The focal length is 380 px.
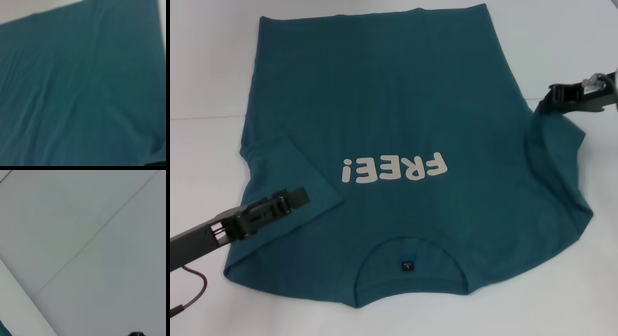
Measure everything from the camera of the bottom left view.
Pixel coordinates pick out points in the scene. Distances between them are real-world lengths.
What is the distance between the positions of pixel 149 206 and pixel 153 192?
3.9 centimetres

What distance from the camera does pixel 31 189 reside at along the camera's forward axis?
1.13m

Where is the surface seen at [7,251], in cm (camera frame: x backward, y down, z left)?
(-110.1, -0.4, 21.9)

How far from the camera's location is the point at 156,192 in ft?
3.22

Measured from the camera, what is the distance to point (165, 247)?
93.2 centimetres

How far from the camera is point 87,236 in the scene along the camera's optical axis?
3.347 ft

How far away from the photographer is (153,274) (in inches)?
36.34

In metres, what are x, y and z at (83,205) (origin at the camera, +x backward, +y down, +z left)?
(-1.052, -0.130, 0.000)

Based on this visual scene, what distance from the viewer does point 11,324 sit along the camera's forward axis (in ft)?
2.39

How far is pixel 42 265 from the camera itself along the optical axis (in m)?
1.04

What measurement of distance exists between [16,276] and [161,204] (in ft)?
1.43

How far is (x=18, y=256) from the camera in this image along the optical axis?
3.550 ft

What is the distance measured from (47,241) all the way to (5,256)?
0.14m

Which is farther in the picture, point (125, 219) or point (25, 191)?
point (25, 191)

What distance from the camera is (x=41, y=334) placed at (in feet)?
2.76

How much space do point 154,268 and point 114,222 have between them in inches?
6.43

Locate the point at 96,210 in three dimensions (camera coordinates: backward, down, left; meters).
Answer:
(-1.033, -0.113, -0.035)

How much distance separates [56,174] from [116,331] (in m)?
0.49

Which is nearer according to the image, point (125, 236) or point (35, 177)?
point (125, 236)

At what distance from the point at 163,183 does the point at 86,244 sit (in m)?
0.25
